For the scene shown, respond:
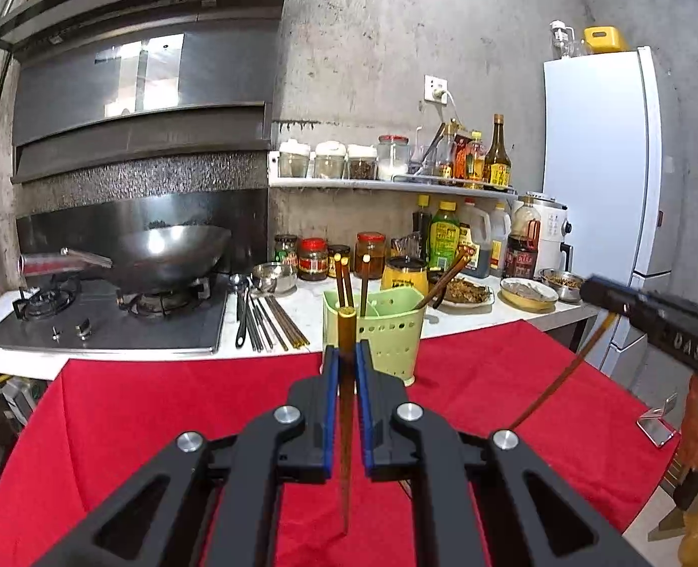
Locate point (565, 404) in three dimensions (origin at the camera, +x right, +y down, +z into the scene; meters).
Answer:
(0.353, 0.197, 0.385)

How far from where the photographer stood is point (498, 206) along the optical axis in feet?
3.205

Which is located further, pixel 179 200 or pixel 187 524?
pixel 179 200

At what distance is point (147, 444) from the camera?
0.287m

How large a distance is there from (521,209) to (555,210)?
147mm

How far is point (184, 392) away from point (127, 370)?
129 millimetres

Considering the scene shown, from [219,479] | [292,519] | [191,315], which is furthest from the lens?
[191,315]

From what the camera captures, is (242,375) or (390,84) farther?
(390,84)

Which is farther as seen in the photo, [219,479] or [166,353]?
[166,353]

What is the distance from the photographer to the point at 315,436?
72mm

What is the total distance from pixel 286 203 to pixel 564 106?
3.766ft

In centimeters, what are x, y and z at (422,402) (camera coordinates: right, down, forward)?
(10.8, 17.3, 41.9)

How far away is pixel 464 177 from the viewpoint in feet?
2.980

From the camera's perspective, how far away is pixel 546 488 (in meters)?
0.047

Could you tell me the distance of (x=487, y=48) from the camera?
0.825 m

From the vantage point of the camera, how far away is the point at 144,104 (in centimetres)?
58.5

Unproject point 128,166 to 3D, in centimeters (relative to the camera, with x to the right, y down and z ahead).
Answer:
(-63.0, -33.2, 67.5)

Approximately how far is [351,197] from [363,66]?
0.418 metres

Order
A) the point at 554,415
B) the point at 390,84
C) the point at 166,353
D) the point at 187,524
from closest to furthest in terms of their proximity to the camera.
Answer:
the point at 187,524 → the point at 554,415 → the point at 166,353 → the point at 390,84

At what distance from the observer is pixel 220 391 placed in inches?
16.04

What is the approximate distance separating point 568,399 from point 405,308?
330 mm

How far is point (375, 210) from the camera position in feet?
3.073

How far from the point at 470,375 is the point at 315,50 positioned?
2.993ft
